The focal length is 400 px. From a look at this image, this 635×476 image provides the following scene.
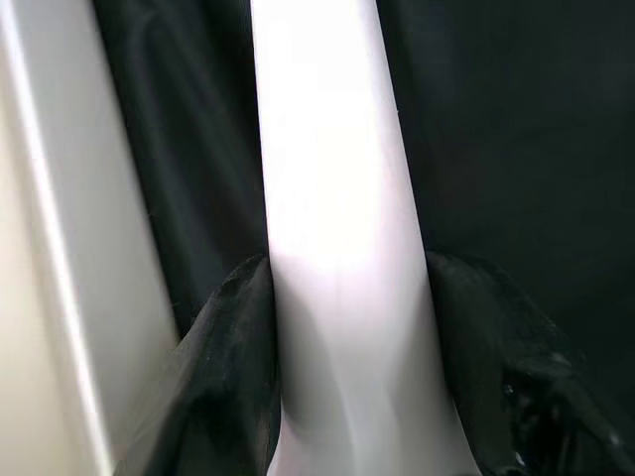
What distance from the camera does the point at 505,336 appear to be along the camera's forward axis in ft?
0.199

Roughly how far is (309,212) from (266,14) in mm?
50

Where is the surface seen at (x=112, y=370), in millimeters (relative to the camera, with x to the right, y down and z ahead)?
(-42, 28, 81)

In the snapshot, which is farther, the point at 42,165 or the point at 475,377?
the point at 42,165

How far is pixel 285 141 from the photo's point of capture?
0.289ft

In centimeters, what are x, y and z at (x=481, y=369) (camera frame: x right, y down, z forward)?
(2.7, 2.2, 6.5)

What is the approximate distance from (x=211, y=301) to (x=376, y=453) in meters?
0.040

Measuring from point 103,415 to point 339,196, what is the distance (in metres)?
0.063

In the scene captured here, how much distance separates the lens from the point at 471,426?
6.9cm

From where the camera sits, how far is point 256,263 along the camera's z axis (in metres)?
0.087

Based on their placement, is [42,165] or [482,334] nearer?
[482,334]

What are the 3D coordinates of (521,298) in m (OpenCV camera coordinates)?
(0.034, 0.011, 0.067)

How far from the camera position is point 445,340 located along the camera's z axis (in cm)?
7.8

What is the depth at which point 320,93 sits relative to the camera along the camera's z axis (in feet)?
0.286

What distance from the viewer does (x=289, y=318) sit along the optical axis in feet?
0.267

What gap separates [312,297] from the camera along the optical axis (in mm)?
79

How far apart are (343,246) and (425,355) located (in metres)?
0.026

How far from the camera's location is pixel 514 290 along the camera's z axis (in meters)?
0.069

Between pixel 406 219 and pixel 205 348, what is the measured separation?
48 millimetres
